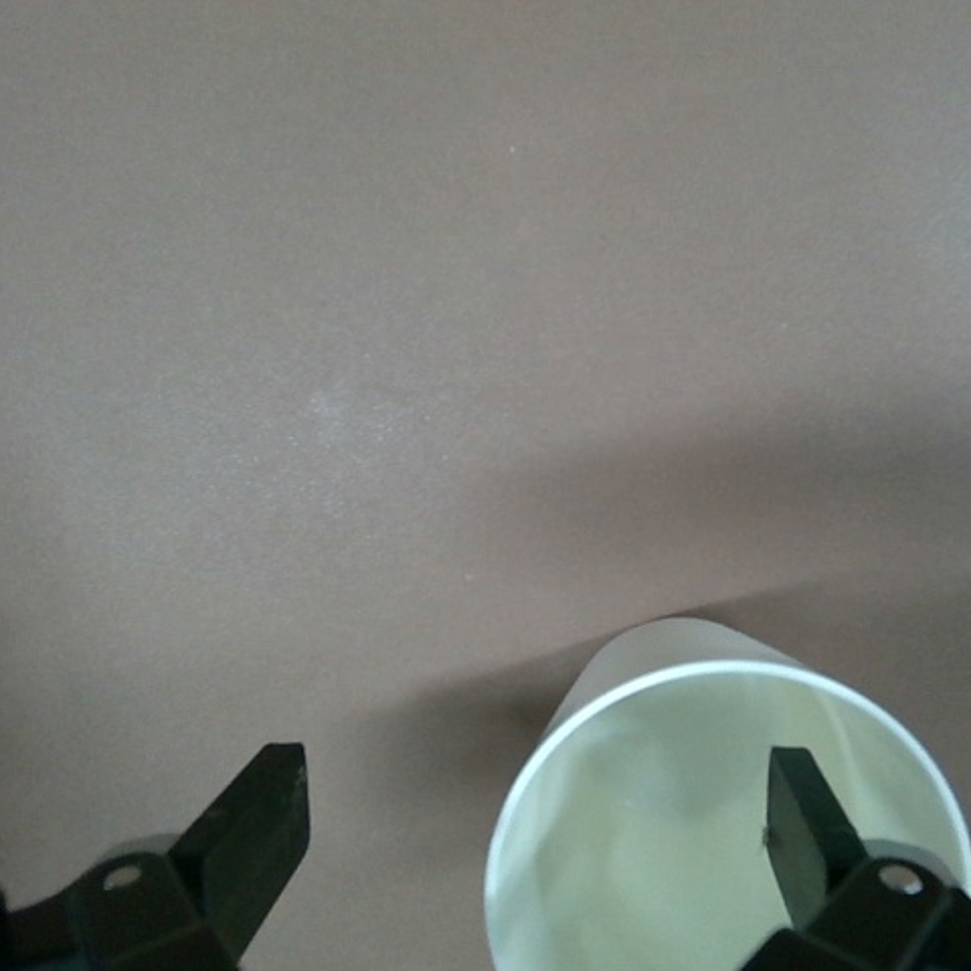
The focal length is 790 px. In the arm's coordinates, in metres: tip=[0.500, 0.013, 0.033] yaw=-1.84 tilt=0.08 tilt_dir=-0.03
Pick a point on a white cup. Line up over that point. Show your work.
White cup: pixel (628, 860)
Where the gripper would land: (537, 790)
Error right in the image ≈ 0.019 m
Error up in the image ≈ -0.025 m
Image right, in the arm's axes = (cos(yaw), sin(yaw)) = (cos(-1.84), sin(-1.84)) = (-0.266, -0.964)
Image up, in the arm's axes = (-sin(yaw), cos(yaw)) = (0.964, -0.266)
Move = error right × image right + error up × image up = 0.019 × (-0.266, -0.964) + (-0.025) × (0.964, -0.266) = (-0.029, -0.012) m
Goal = tip + move = (0.500, 0.013) + (-0.029, -0.012) = (0.471, 0.001) m
Distance to move = √((-0.029)² + (-0.012)²) = 0.031 m
Lined up before moving (within 0.02 m)? 0.031 ≥ 0.02, so no
